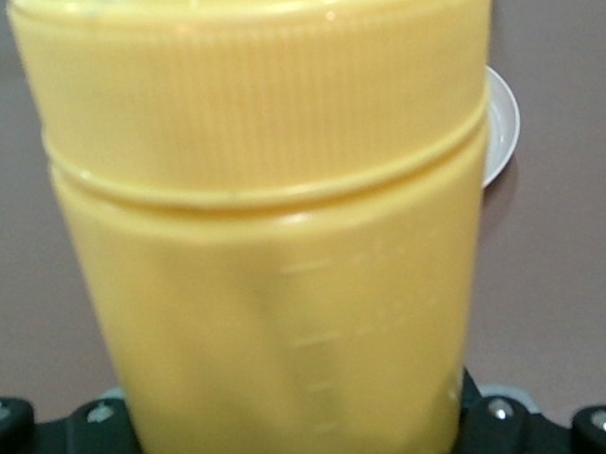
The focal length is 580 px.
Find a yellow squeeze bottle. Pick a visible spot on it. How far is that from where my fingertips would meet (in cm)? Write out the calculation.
Where the fingertips would meet: pixel (338, 355), depth ≈ 16.4 cm
Yellow squeeze bottle: pixel (256, 70), depth ≈ 6.4 cm
Forward = object depth - fingertip depth = 6.4 - 16.4 = -10.0 cm
Right of the fingertips ≈ -0.3 cm
Down from the fingertips ≈ -6.8 cm
Total distance = sqrt(forward^2 + right^2 + down^2) = sqrt((-10.0)^2 + (-0.3)^2 + (-6.8)^2) = 12.1 cm
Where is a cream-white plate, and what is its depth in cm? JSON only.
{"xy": [502, 106], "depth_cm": 46.9}
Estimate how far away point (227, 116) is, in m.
0.066
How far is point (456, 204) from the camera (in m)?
0.086
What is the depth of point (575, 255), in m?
0.377
